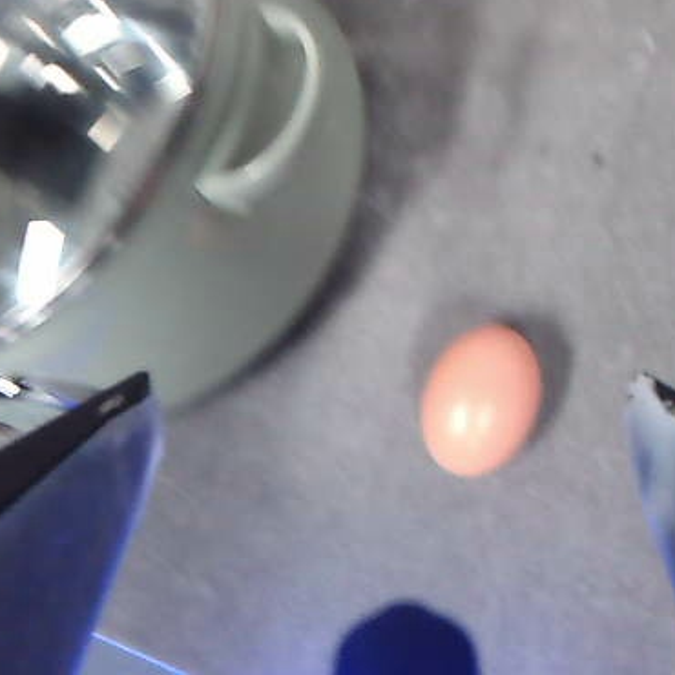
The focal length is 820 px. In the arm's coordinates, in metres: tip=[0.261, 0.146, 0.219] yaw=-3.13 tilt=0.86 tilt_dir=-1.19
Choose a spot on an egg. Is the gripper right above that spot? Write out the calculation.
Egg: pixel (482, 391)
Where the gripper would land: (603, 513)
Offset right in the image: about -0.035 m
Offset up in the image: about 0.041 m
Image right, in the arm's axes = (cos(yaw), sin(yaw)) = (cos(-3.13), sin(-3.13)) = (-1.000, -0.012)
Image up, in the arm's axes = (-sin(yaw), cos(yaw)) = (0.012, -1.000)
Move = offset right * image right + offset up * image up = -0.035 * (-1.000, -0.012) + 0.041 * (0.012, -1.000) = (0.035, -0.041) m
Goal = tip + move = (0.261, 0.146) + (0.035, -0.041) = (0.296, 0.105) m
Distance to move = sqrt(0.035^2 + (-0.041)^2) = 0.054 m
Lined up (within 0.02 m)? 0.054 >= 0.02, so no
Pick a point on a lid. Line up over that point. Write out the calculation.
Lid: pixel (4, 59)
Where the gripper would land: (603, 513)
Offset right in the image: about -0.253 m
Offset up in the image: about 0.210 m
Image right, in the arm's axes = (cos(yaw), sin(yaw)) = (cos(-3.13), sin(-3.13)) = (-1.000, -0.012)
Image up, in the arm's axes = (-sin(yaw), cos(yaw)) = (0.012, -1.000)
Move = offset right * image right + offset up * image up = -0.253 * (-1.000, -0.012) + 0.210 * (0.012, -1.000) = (0.256, -0.207) m
Goal = tip + move = (0.261, 0.146) + (0.256, -0.207) = (0.517, -0.061) m
Distance to move = sqrt(0.256^2 + (-0.207)^2) = 0.329 m
Lined up before the move (within 0.02 m)? 0.329 >= 0.02, so no
